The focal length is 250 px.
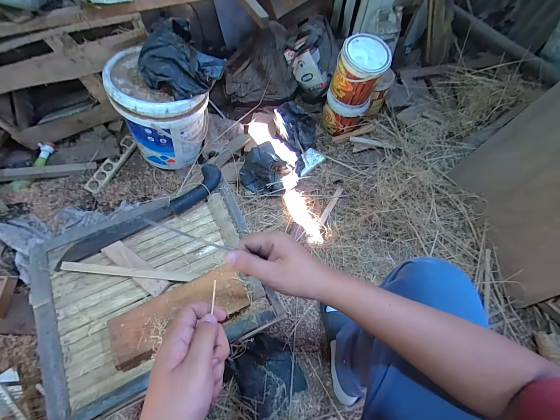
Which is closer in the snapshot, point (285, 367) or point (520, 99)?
point (285, 367)

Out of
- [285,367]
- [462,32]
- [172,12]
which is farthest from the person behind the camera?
[462,32]

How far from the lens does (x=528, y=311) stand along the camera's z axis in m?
0.892

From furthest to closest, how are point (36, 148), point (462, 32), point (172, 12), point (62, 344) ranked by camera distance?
point (462, 32)
point (172, 12)
point (36, 148)
point (62, 344)

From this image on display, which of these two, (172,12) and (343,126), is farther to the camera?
(172,12)

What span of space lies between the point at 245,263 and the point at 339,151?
94.4cm

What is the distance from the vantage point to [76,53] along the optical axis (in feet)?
2.657

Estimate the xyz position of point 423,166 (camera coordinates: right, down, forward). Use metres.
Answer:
(0.567, -0.173, 1.002)

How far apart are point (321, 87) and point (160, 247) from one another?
104.8cm

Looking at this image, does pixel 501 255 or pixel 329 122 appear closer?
pixel 501 255

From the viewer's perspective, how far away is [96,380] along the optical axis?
40.9 cm

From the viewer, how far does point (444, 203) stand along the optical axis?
0.931 meters

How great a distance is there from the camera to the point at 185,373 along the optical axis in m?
0.231

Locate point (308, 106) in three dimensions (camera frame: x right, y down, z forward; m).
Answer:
(0.147, -0.534, 1.307)

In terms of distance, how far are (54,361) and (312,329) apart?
62.2 centimetres

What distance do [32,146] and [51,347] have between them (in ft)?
3.135

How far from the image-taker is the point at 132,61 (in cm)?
83.0

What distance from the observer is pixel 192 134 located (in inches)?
36.38

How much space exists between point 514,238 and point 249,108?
44.32 inches

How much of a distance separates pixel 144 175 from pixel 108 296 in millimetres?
678

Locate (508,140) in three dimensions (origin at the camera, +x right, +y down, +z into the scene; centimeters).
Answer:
(72.0, -22.0, 79.7)

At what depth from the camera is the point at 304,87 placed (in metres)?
1.245

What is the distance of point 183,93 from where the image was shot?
2.477ft
